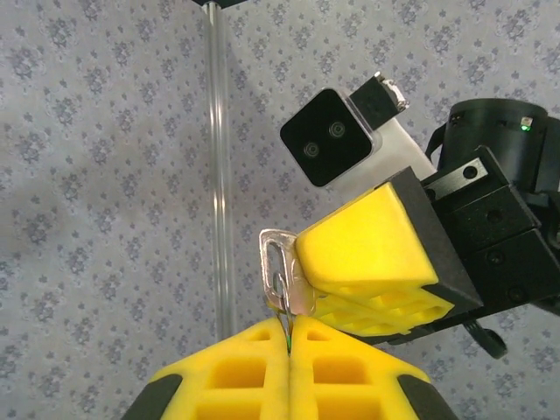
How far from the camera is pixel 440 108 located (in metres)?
0.654

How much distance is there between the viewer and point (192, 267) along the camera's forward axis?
2.806ft

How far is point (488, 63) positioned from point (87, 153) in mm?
742

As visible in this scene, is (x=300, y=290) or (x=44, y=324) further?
(x=44, y=324)

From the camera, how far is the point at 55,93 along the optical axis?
57.1 cm

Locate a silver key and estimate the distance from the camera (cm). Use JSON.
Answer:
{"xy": [273, 249], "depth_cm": 10.2}

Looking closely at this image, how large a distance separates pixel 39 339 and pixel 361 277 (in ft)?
2.134

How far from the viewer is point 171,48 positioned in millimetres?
780

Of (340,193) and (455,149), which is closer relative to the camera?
(340,193)

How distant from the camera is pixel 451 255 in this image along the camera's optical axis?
0.391 feet

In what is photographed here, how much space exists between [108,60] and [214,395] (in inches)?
29.40

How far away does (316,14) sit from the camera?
75.6cm

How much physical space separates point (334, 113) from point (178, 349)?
2.622 feet

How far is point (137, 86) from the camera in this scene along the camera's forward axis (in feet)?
2.324

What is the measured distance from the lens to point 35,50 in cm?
54.5

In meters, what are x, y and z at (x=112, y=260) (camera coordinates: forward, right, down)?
(0.665, -0.335, 0.097)

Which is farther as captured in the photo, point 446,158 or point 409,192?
point 446,158

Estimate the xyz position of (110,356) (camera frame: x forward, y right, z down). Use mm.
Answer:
(665, -339, 285)
